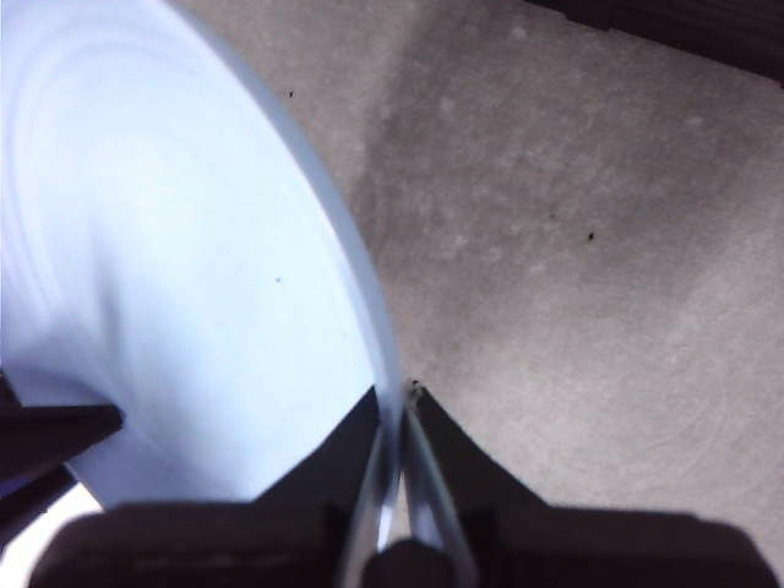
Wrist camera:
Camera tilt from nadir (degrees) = 23
